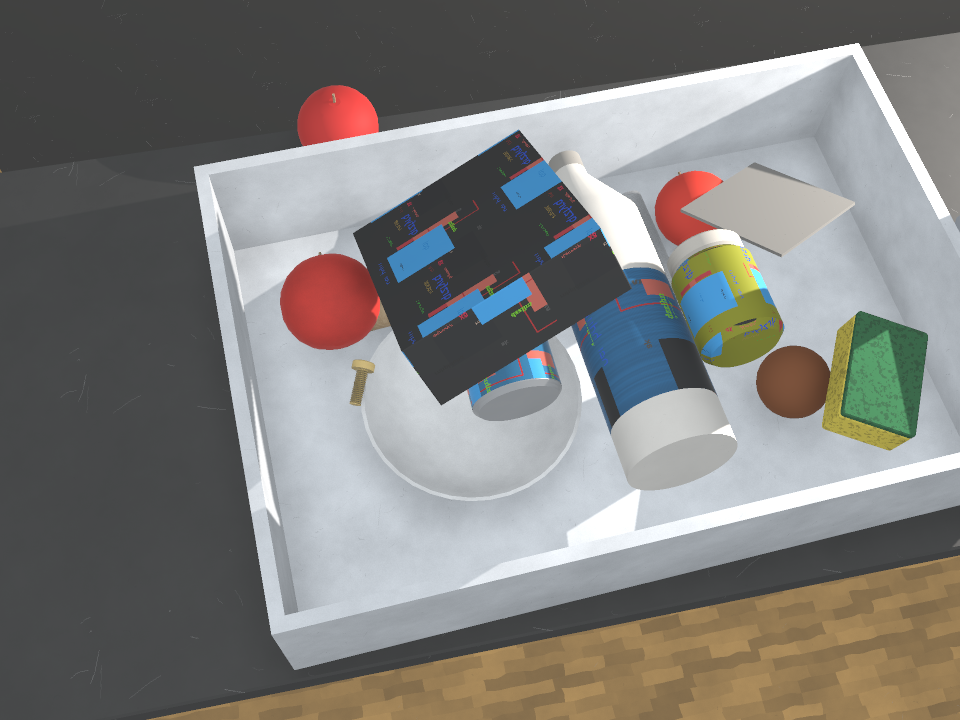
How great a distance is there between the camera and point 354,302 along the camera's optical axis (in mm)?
886

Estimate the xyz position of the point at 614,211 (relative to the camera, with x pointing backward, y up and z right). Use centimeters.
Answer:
(-90.5, 12.3, 11.1)

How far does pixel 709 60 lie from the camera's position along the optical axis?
1.59 metres

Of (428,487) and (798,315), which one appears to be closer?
(428,487)

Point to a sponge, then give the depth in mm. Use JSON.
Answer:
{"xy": [875, 381], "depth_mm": 874}

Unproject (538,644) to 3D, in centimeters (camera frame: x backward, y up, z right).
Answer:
(-154.7, -40.3, 8.3)

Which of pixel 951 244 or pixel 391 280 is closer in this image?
pixel 391 280

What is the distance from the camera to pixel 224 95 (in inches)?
57.06

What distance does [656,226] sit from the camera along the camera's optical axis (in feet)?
3.40

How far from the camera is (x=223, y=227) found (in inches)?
37.31

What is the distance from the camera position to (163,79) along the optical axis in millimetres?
1401

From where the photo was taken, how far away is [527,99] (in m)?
1.10

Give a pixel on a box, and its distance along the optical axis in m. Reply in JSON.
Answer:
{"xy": [487, 266], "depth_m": 0.765}

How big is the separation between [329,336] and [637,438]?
26.5cm

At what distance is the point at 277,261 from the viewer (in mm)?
1008

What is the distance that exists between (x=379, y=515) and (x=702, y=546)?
0.26m

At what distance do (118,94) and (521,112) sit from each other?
695 millimetres

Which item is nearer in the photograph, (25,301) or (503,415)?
(503,415)

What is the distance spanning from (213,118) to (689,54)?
0.68 m
